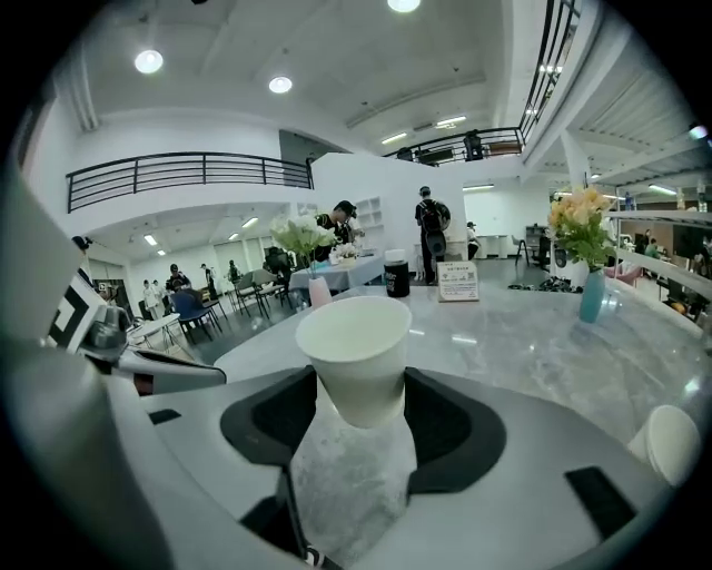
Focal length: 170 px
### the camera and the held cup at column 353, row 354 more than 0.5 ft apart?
Nope.

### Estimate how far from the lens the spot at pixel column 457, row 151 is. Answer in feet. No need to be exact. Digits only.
12

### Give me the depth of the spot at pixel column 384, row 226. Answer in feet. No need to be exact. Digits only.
12

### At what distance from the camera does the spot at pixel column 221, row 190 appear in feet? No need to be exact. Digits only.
9

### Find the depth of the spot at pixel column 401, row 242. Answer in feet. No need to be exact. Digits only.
12

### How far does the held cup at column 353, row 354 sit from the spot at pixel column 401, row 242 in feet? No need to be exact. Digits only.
12

